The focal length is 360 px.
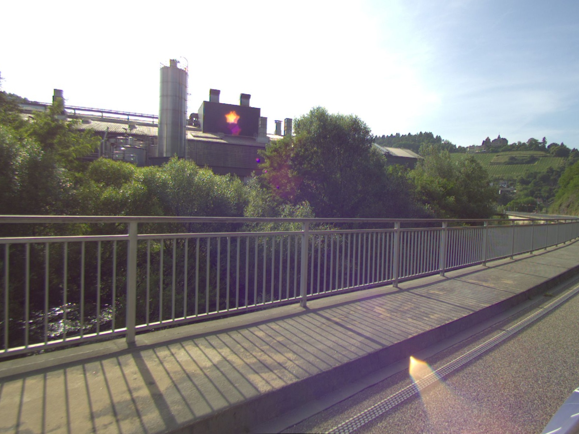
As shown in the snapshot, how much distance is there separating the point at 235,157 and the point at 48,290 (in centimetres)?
4882

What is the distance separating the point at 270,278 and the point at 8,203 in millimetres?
14904

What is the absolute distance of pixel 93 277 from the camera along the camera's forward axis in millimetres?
22461

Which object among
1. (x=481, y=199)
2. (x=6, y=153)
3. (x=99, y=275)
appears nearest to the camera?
(x=6, y=153)

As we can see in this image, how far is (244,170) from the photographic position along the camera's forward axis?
6772 cm

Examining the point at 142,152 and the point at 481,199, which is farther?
the point at 481,199

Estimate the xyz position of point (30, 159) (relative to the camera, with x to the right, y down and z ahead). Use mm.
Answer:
(-12490, -2693, 17623)

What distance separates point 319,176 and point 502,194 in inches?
2027

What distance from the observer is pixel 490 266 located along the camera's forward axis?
8.88 meters

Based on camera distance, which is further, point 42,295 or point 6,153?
point 42,295

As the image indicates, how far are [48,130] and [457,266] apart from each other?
20878mm

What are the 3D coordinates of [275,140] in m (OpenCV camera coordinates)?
(-1.40, -7.54, 36.53)

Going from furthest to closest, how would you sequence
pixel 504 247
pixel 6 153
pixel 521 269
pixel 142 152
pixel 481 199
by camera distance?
pixel 481 199 > pixel 142 152 > pixel 6 153 > pixel 504 247 > pixel 521 269

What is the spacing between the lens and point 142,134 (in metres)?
61.0

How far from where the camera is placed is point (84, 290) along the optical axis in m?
20.1

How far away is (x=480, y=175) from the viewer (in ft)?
217

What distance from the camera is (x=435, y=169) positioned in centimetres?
6533

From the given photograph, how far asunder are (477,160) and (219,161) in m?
48.6

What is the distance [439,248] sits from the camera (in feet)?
24.3

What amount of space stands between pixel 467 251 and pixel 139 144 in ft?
188

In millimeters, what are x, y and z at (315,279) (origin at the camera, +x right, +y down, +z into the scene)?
(1772, 4035, 24363)

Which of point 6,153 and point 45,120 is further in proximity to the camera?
point 45,120

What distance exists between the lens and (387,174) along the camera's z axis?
3402 centimetres
